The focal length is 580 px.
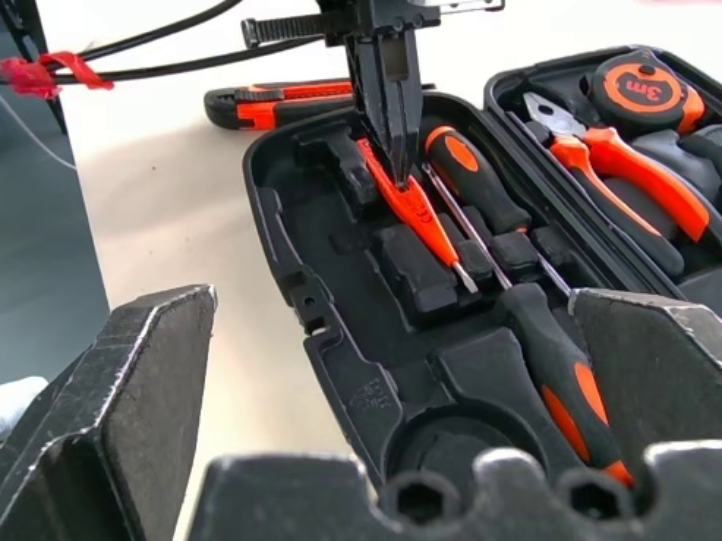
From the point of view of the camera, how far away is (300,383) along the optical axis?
24.4cm

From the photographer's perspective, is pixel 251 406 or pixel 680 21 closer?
pixel 251 406

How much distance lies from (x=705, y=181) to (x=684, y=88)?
0.08 metres

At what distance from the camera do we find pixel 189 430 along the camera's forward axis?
0.274ft

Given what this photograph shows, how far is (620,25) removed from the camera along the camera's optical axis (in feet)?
1.32

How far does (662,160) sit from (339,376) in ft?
0.68

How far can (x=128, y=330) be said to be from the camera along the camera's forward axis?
72 millimetres

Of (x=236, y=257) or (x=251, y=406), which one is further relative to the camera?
(x=236, y=257)

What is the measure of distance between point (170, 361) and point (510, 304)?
0.19 m

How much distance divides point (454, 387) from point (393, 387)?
0.078ft

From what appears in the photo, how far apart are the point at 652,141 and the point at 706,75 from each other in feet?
0.23

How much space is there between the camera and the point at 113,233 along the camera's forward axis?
12.01 inches

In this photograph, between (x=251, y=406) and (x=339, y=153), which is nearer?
(x=251, y=406)

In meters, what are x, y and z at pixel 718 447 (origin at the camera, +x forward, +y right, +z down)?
(0.052, 0.032, 0.016)

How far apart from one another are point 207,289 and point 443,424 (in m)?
0.14

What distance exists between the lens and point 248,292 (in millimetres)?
276

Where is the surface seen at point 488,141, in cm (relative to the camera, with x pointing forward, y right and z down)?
(31.8, 6.9, -6.9)

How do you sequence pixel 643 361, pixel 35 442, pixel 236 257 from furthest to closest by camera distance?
pixel 236 257 > pixel 643 361 > pixel 35 442

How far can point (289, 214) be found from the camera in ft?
0.97

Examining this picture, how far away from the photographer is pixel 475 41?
0.40m

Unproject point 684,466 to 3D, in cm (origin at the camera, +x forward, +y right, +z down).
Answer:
(5.0, 2.8, 1.7)

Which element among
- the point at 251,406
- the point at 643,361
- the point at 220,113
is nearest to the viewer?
the point at 643,361

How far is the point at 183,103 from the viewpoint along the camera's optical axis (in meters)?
0.38
